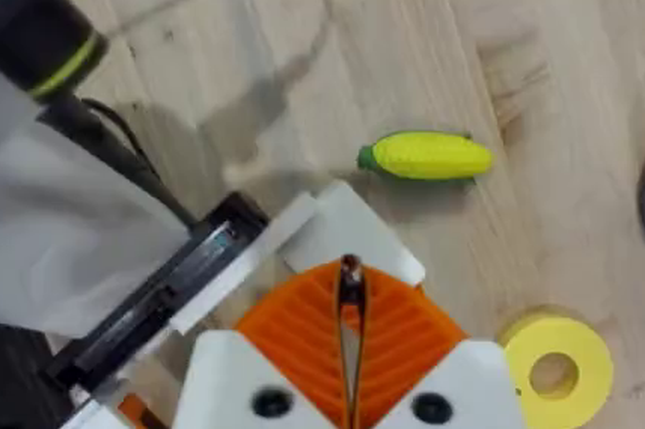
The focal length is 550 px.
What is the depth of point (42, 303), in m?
0.17
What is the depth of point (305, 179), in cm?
39.2
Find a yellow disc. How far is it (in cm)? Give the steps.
Position in the image: (561, 407)
Edges: (544, 313), (579, 425)
Size in pixels = sqrt((579 - 544)^2 + (425 - 313)^2) = 117 px
True size ≈ 9.0 cm
Distance = focal length * true size / size in pixels = 550 * 9.0 / 117 = 42.3 cm
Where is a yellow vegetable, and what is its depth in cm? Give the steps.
Position in the image: (416, 155)
Edges: (359, 155), (490, 155)
Size in pixels = 490 - 359 = 131 px
True size ≈ 8.9 cm
Distance = focal length * true size / size in pixels = 550 * 8.9 / 131 = 37.4 cm
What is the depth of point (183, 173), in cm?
38.8
